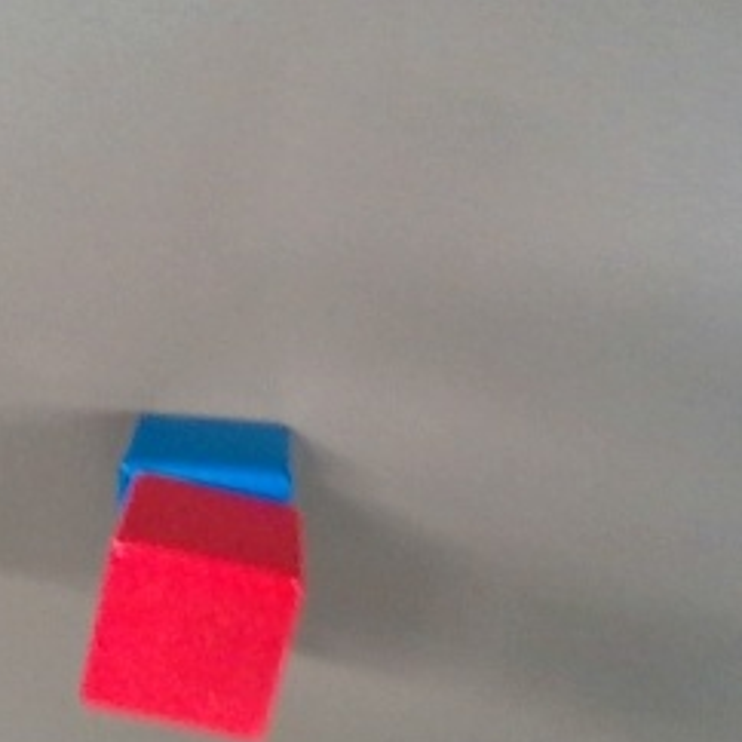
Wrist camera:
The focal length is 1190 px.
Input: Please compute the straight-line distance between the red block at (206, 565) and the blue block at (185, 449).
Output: 6.5 centimeters.
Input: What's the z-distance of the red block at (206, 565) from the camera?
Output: 30.2 centimeters.
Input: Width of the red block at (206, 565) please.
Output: 5.0 centimeters.
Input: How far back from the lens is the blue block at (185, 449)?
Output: 36.0 centimeters.
